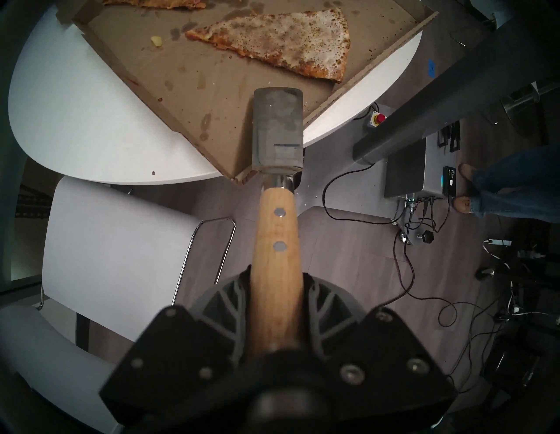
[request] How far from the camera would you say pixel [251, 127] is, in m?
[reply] 0.247 m
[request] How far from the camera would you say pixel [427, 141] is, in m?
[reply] 0.696 m
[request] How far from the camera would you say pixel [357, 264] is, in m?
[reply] 1.018 m
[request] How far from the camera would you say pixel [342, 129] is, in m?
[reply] 0.937 m
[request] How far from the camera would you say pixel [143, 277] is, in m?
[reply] 0.500 m
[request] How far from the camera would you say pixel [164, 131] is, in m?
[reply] 0.241 m
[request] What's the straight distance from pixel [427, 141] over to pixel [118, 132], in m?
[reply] 0.881 m
